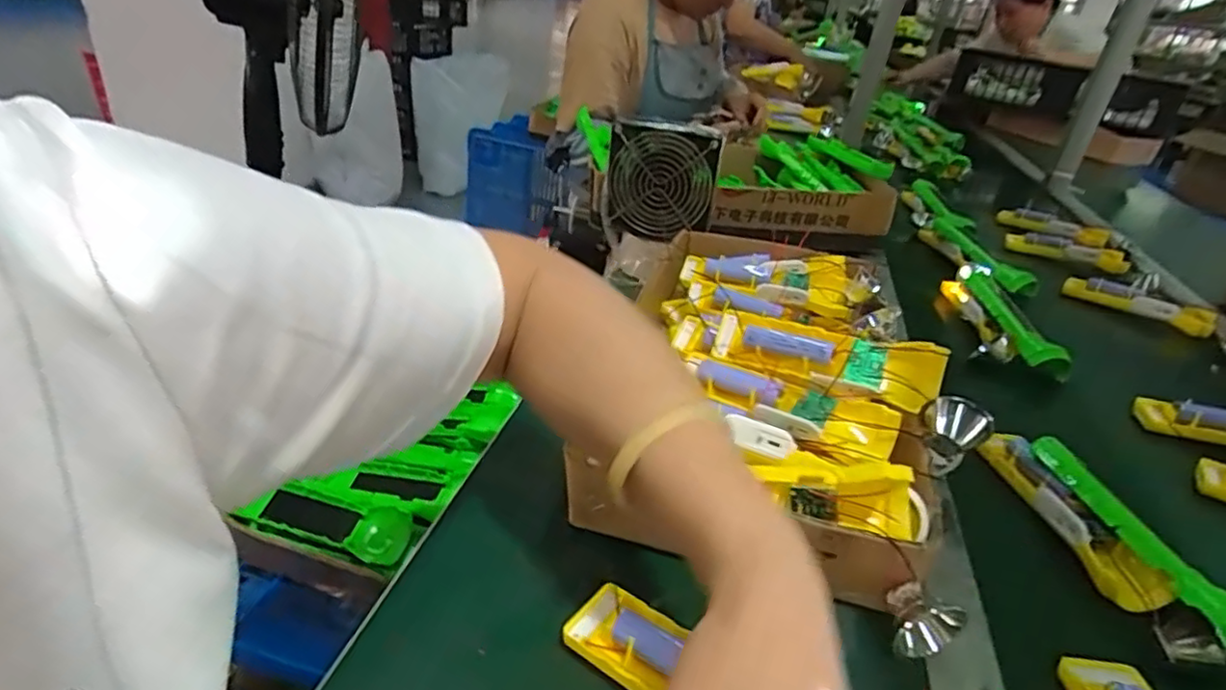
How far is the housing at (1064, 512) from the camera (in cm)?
47.4
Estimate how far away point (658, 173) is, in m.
0.704
